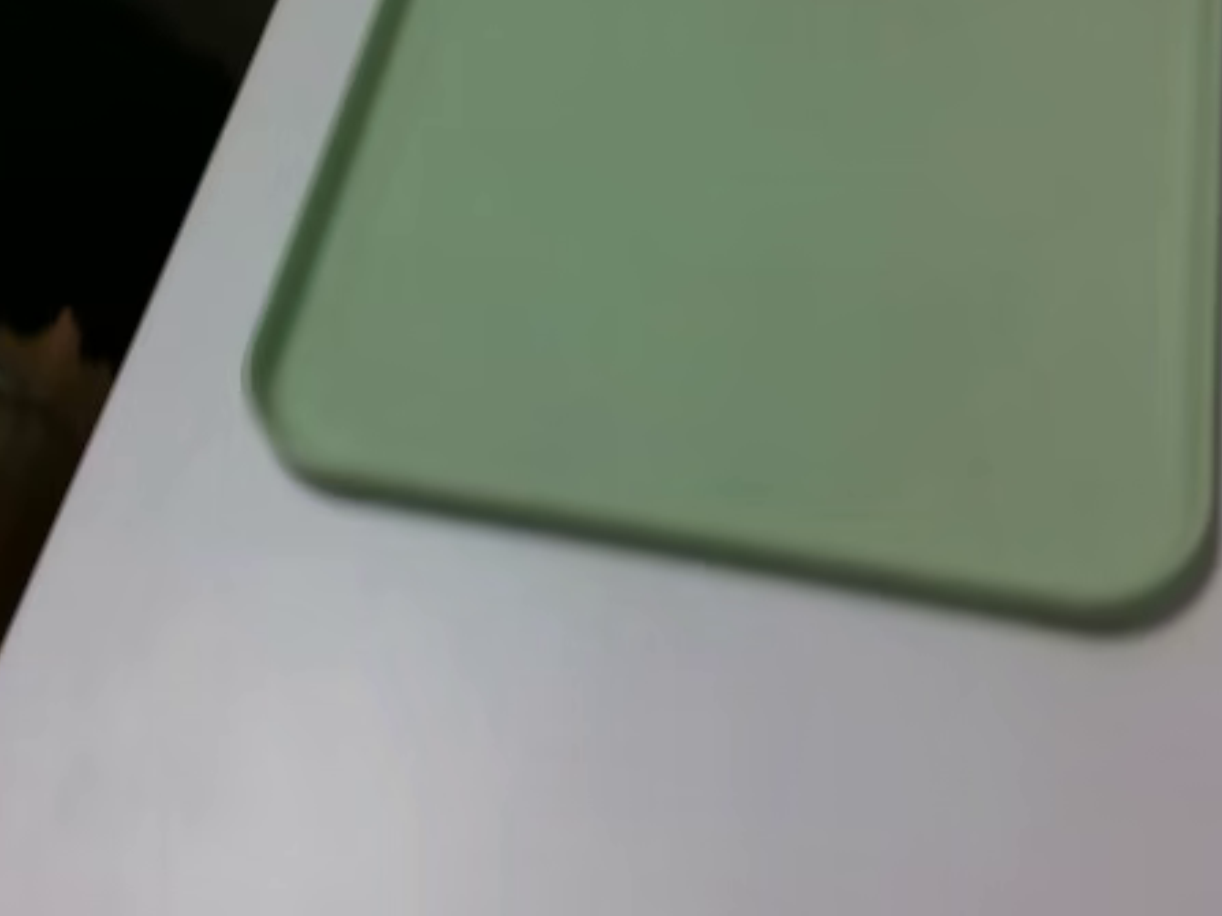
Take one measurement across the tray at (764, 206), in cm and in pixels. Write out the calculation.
Actual span: about 23.3 cm
Edge pixels: (348, 94), (1219, 127)
Span in pixels = sqrt((1219 - 348)^2 + (127 - 94)^2) = 872 px
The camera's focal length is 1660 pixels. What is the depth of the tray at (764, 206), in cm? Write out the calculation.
Depth = focal length * actual span / span in pixels = 1660 * 23.3 / 872 = 44.4 cm
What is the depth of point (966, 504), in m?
0.388
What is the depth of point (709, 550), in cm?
39.9
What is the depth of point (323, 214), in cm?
45.3
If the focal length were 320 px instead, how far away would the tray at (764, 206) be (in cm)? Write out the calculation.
Depth = focal length * actual span / span in pixels = 320 * 23.3 / 872 = 8.6 cm
